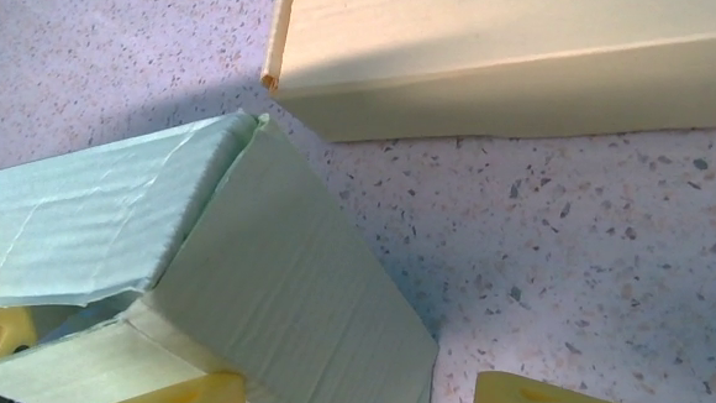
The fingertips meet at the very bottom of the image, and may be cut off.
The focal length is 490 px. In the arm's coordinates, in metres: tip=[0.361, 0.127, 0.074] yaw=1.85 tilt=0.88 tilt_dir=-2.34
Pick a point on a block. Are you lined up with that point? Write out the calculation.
Block: pixel (507, 14)
Going straight down, the gripper lands at: (465, 378)
Offset right in the picture ≈ 0.032 m
Offset up in the picture ≈ 0.089 m
Picture right, in the arm's axes = (cos(yaw), sin(yaw)) = (cos(1.85), sin(1.85)) = (-0.276, 0.961)
Picture up, in the arm's axes = (-sin(yaw), cos(yaw)) = (-0.961, -0.276)
Move = offset right × picture right + offset up × picture up = 0.032 × (-0.276, 0.961) + 0.089 × (-0.961, -0.276) = (-0.094, 0.006) m
New position = tip + move = (0.361, 0.127) + (-0.094, 0.006) = (0.267, 0.133) m
Length of the move = √((-0.094)² + 0.006²) = 0.094 m
Lined up (within 0.02 m)? 0.094 ≥ 0.02, so no
